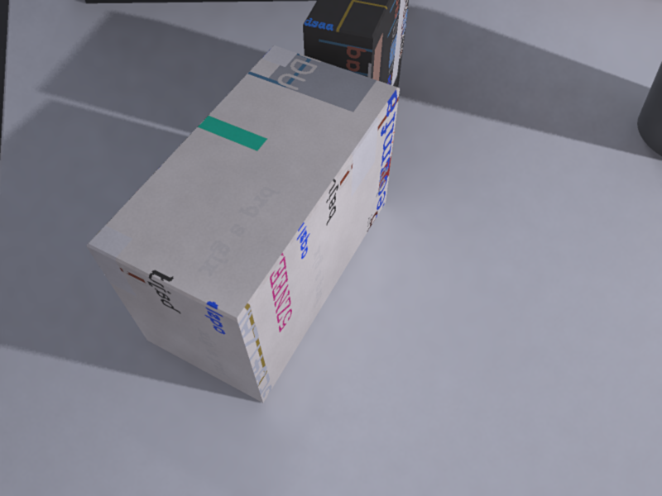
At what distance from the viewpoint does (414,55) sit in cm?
36.0

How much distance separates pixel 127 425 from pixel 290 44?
0.254 m

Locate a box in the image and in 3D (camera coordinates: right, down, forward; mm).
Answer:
(254, 217), at (-26, -10, 193)

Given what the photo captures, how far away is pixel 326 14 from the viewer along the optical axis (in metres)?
0.239

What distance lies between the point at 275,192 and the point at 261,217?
12 millimetres

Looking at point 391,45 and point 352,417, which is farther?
point 391,45

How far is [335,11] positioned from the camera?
24.0 centimetres

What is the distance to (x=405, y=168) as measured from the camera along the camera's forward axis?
0.307m

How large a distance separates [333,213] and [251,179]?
0.035m

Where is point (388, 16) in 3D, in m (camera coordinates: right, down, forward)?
(0.026, -0.103, 0.250)

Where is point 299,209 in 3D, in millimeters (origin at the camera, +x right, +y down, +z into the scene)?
(-11, -13, 194)

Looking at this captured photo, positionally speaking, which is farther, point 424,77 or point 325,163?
point 424,77

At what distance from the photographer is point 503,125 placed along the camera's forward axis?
12.79 inches

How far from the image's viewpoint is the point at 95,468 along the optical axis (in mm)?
220

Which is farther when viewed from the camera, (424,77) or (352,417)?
(424,77)

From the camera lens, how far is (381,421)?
230 millimetres

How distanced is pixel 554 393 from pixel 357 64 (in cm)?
16.3

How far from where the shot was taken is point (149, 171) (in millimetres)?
306
